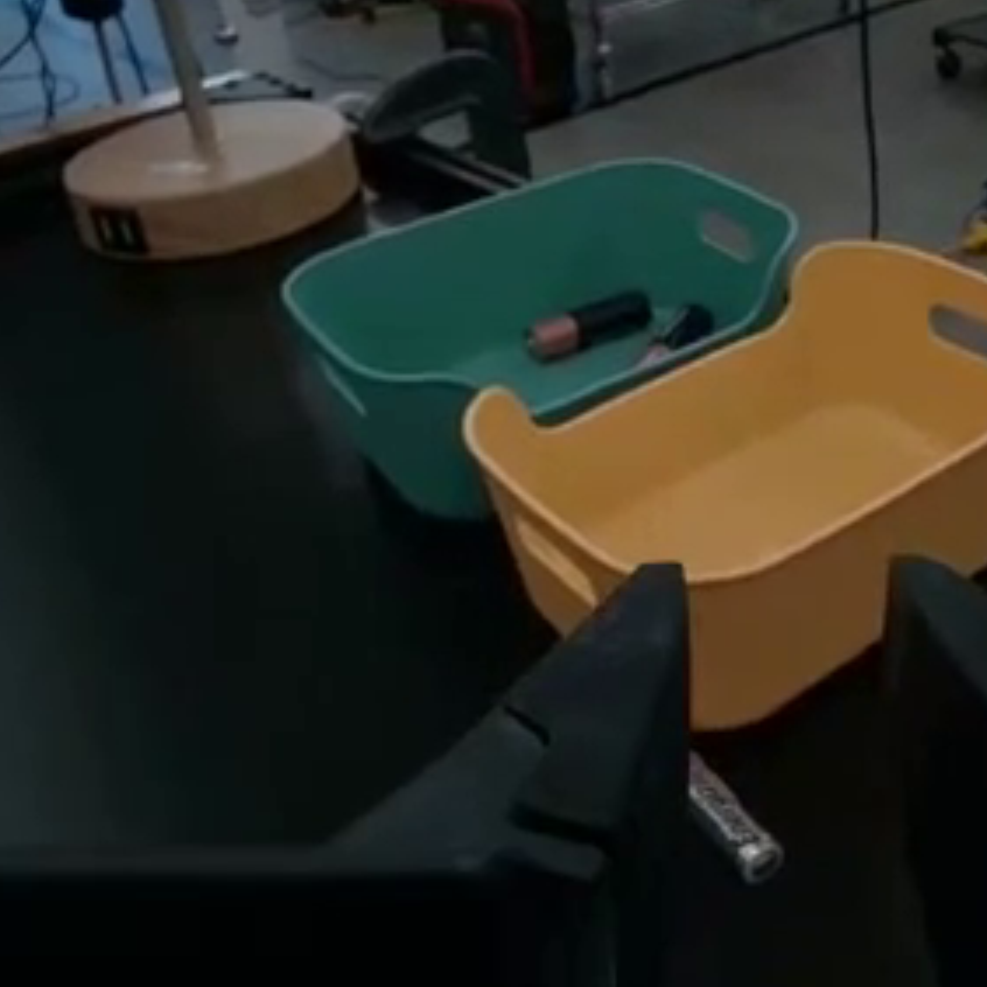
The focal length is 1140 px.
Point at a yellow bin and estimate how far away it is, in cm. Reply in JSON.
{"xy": [789, 481], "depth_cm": 34.9}
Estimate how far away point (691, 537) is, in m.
0.331
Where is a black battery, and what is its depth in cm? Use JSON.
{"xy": [600, 320], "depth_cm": 43.2}
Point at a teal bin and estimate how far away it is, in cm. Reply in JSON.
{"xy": [491, 306], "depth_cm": 42.3}
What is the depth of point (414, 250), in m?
0.397
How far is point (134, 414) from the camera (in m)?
0.419
